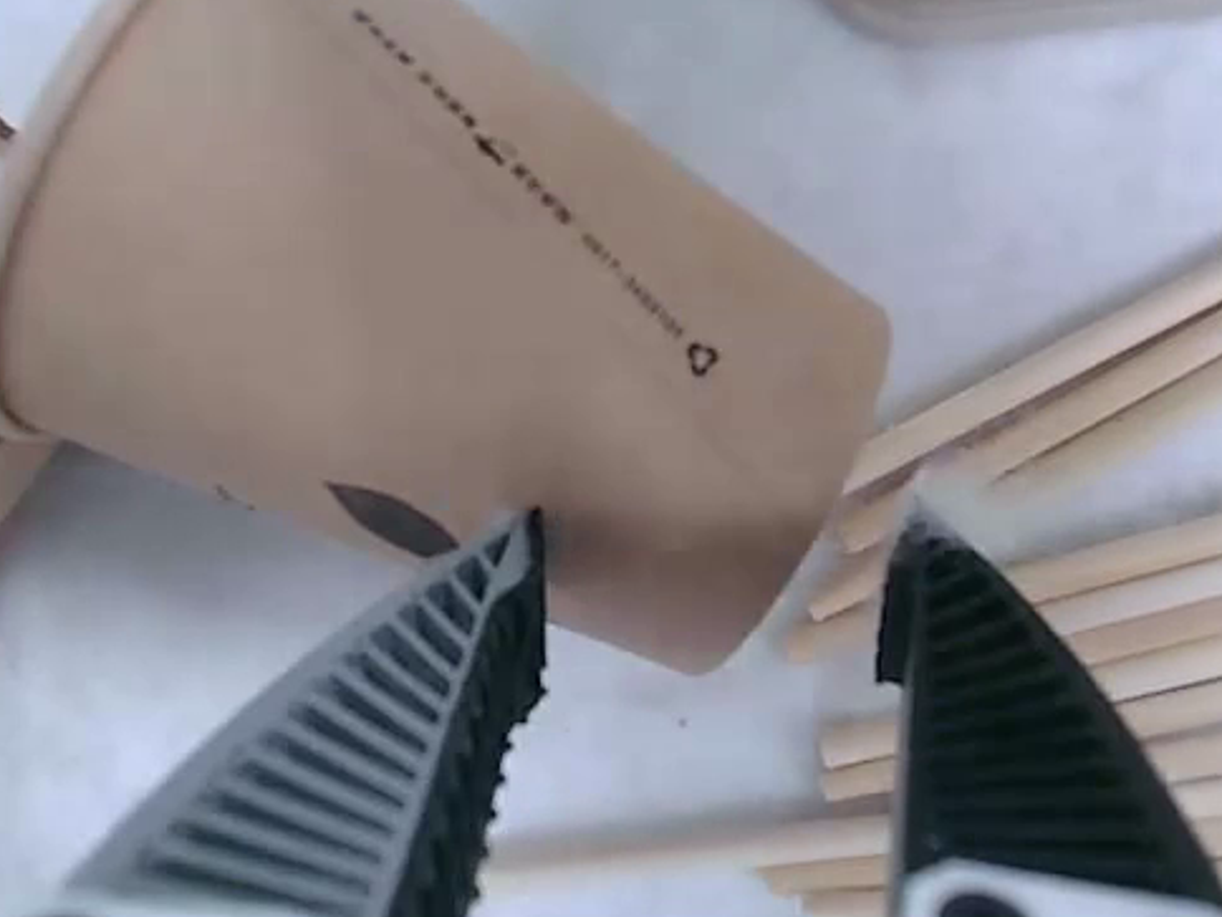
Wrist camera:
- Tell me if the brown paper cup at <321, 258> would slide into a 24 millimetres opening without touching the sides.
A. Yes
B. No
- B. No
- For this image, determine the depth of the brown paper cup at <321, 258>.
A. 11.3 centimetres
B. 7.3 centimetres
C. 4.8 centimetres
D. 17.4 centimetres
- A. 11.3 centimetres
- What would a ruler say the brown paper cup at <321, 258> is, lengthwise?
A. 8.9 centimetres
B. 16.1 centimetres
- A. 8.9 centimetres
